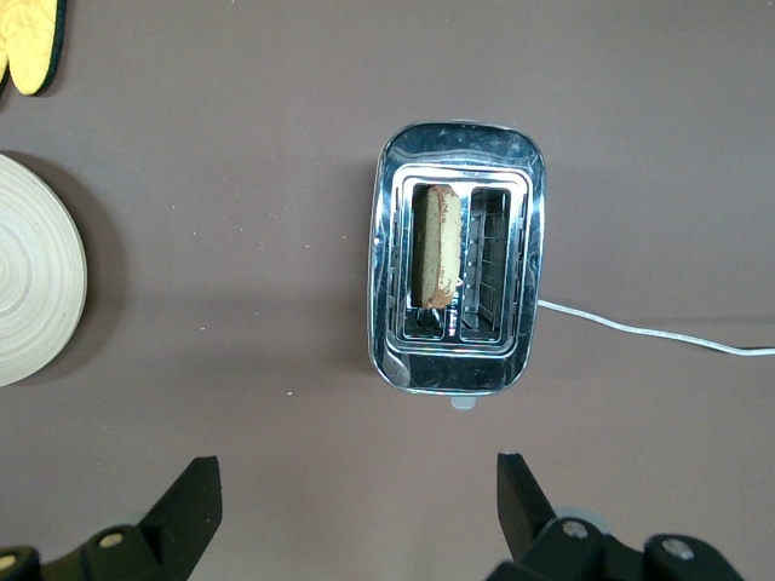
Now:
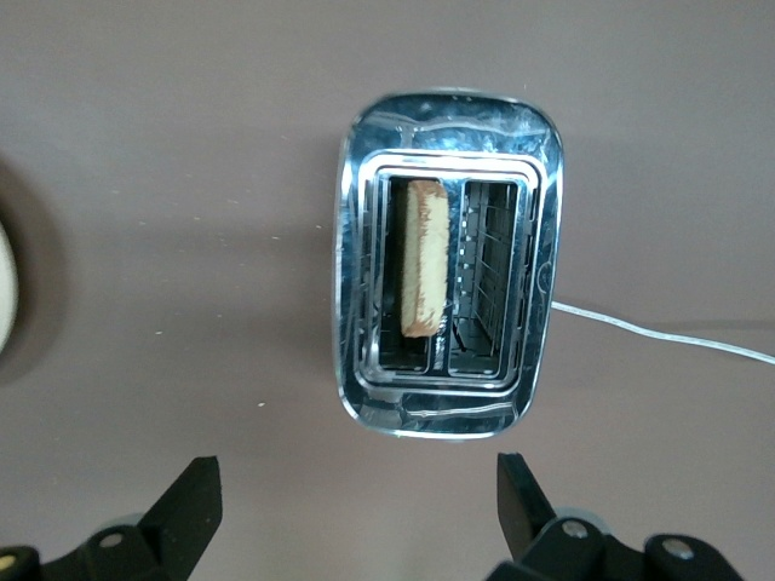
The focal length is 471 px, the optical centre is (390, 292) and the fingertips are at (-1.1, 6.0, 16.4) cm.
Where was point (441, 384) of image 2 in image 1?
[454, 348]
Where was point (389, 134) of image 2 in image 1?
[414, 152]
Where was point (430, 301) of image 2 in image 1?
[448, 273]
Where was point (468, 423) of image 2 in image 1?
[476, 381]
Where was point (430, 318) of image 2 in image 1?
[448, 287]
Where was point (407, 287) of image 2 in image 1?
[428, 268]
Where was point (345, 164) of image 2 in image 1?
[381, 173]
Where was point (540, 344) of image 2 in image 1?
[532, 315]
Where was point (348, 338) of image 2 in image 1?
[380, 310]
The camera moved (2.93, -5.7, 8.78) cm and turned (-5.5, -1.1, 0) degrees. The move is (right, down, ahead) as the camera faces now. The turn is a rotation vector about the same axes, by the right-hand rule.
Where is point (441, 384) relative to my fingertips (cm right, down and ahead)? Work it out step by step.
In image 1: (454, 348)
Lens distortion: small
Without the rotation = (454, 348) rotated by (5.5, 1.1, 0) degrees = (463, 303)
Disparity in y = 303 − 384 = -81 px
Pixels from centre = 303 − 292 = 11 px
Depth = (focal length × move down − pixels from centre × move ahead) / disparity = (471 × (-5.7) − 11 × 8.78) / (-81) = (-2684.7 − 96.58) / (-81) = -2781.28 / (-81) = 34.3 cm
Right of the camera = (x − centre x) × depth / focal length = (441 − 390) × 34.3 / 471 = 3.7 cm
Down from the camera = (y − centre y) × depth / focal length = (384 − 292) × 34.3 / 471 = 6.7 cm
From the fingertips = (right, down, depth) − fingertips = (3.7, 6.7, 34.3) − (-1.1, 6.0, 16.4) = (4.8, 0.7, 17.9) cm
Between the fingers? no
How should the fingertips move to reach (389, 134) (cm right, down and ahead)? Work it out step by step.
In image 1: (414, 152)
Lens distortion: small
Without the rotation = (414, 152) rotated by (5.5, 1.1, 0) degrees = (424, 101)
Disparity in x = 424 − 389 = 35 px
Pixels from centre = 424 − 390 = 34 px
Depth = (focal length × move right − pixels from centre × move ahead) / disparity = (471 × 2.93 − 34 × 8.78) / 35 = (1380.03 − 298.52) / 35 = 1081.51 / 35 = 30.9 cm
Right of the camera = (x − centre x) × depth / focal length = (389 − 390) × 30.9 / 471 = -0.1 cm
Down from the camera = (y − centre y) × depth / focal length = (134 − 292) × 30.9 / 471 = -10.4 cm
From the fingertips = (right, down, depth) − fingertips = (-0.1, -10.4, 30.9) − (-1.1, 6.0, 16.4) = (1.0, -16.4, 14.5) cm
Between the fingers? no
